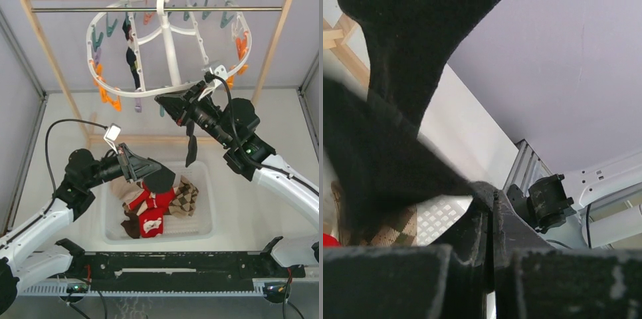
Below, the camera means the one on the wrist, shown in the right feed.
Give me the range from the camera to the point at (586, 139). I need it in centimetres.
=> 79.9 centimetres.
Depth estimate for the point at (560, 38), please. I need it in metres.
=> 0.685 metres.
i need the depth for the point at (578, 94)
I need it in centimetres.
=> 74.1 centimetres.
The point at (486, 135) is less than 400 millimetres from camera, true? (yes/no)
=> No.
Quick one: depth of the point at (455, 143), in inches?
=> 23.6 inches.
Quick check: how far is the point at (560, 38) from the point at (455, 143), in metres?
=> 0.368 metres.
